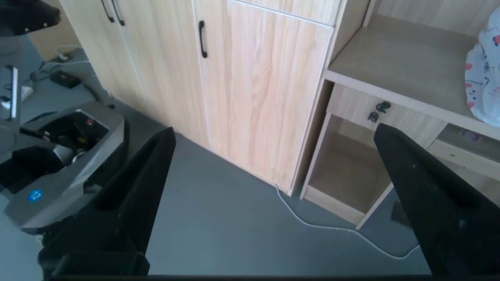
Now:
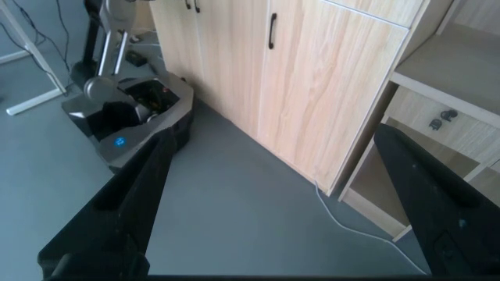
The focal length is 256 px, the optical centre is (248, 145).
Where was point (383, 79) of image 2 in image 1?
[319, 78]
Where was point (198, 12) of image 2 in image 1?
[123, 25]
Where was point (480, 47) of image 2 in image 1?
[402, 36]
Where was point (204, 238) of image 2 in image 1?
[167, 266]
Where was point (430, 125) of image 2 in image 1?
[369, 118]
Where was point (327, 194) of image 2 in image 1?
[289, 194]
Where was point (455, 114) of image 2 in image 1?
[389, 105]
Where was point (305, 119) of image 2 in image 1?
[253, 125]
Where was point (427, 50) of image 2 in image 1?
[357, 44]
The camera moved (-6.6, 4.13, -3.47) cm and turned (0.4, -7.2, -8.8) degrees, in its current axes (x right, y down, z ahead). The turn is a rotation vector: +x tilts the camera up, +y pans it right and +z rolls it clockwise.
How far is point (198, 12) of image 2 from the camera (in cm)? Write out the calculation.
Match in image 1: (123, 25)
Lens distortion: small
Without the rotation = (123, 25) rotated by (-0.4, 7.2, 8.8) degrees = (179, 18)
Parallax in x = 179 - 198 = -19 px
Pixels from centre = 179 - 248 = -69 px
Depth = (focal length * move right - pixels from centre * move ahead) / parallax = (256 * (-6.6) - (-69) * (-3.47)) / (-19) = (-1689.6 - 239.43) / (-19) = -1929.03 / (-19) = 101.5 cm
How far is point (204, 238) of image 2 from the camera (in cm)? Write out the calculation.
Match in image 1: (167, 266)
Lens distortion: small
Without the rotation = (167, 266) rotated by (-0.4, 7.2, 8.8) degrees = (184, 253)
Parallax in x = 184 - 204 = -20 px
Pixels from centre = 184 - 248 = -64 px
Depth = (focal length * move right - pixels from centre * move ahead) / parallax = (256 * (-6.6) - (-64) * (-3.47)) / (-20) = (-1689.6 - 222.08) / (-20) = -1911.68 / (-20) = 95.6 cm
